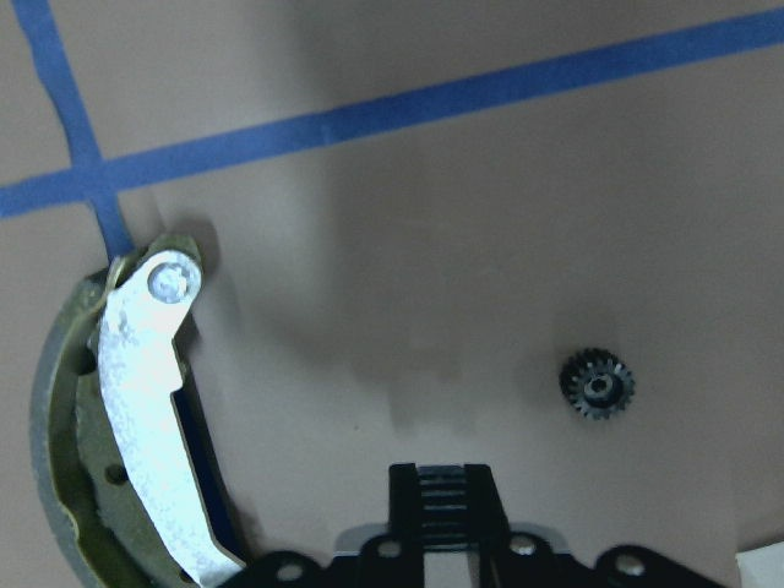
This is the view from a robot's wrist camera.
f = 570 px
The bearing gear has a depth from the camera of 18.5 centimeters.
